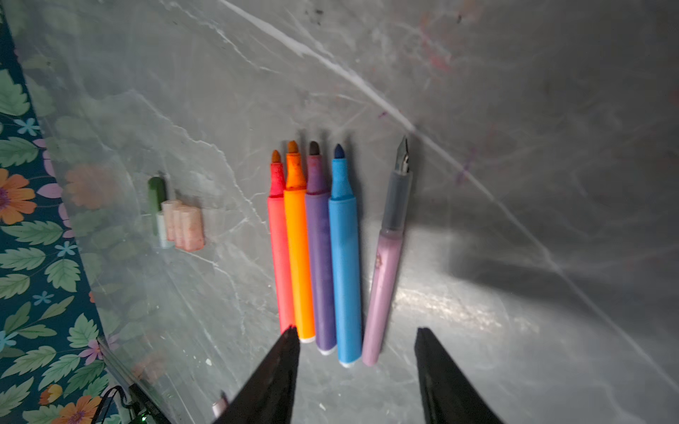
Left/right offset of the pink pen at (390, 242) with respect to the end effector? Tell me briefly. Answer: Approximately 0.019 m to the right.
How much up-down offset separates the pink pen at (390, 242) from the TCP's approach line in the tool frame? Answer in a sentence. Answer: Jog 0.019 m up.
